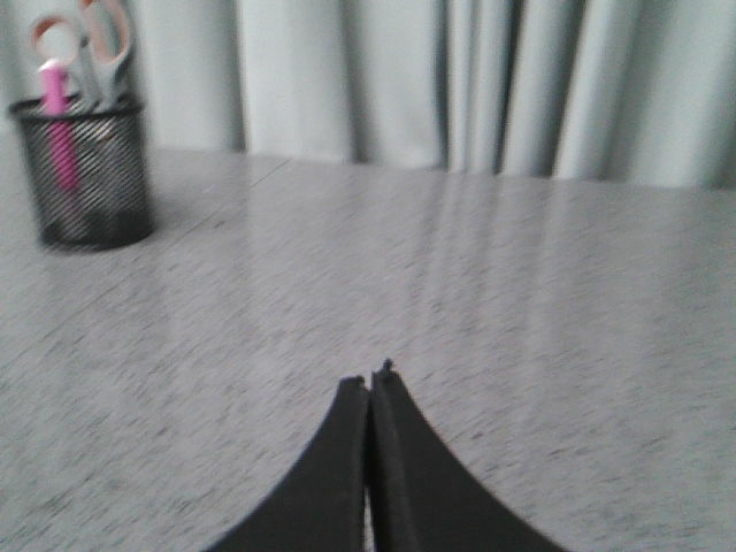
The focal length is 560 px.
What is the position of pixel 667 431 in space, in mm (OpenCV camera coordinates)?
(131, 74, 253)

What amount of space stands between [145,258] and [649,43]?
1.679 feet

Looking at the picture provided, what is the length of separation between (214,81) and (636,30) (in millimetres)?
461

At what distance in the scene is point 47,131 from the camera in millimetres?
389

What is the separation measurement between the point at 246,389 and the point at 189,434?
0.119ft

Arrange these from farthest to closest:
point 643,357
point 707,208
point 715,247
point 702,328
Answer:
1. point 707,208
2. point 715,247
3. point 702,328
4. point 643,357

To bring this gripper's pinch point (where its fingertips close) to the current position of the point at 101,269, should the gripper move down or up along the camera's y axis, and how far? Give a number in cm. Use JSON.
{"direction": "up", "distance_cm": 2.8}

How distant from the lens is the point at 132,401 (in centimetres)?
26.5

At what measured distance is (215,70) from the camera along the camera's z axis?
0.665m

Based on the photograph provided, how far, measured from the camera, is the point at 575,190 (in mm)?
568

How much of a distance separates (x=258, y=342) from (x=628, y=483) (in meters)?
0.190

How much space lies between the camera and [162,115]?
0.686 metres

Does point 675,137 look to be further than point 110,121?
Yes

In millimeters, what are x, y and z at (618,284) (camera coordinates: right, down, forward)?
(167, 14, 385)

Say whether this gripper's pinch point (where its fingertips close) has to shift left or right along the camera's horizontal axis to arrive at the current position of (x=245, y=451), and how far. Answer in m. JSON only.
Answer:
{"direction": "left", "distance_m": 0.054}

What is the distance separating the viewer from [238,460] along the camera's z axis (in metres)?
0.233

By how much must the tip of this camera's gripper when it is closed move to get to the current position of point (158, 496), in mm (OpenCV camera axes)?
(-82, 57, 99)

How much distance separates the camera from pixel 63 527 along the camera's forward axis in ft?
0.667

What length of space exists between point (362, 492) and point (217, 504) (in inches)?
6.39

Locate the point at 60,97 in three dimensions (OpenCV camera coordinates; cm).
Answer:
(-23.3, -12.5, 42.4)

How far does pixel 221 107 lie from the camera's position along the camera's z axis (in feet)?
2.232

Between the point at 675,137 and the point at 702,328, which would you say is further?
the point at 675,137

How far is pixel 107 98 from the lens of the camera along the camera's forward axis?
0.437m

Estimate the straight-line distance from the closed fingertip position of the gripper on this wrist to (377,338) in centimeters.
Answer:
20.1

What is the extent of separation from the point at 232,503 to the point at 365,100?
53.7 cm

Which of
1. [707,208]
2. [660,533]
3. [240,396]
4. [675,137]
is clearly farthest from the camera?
[675,137]
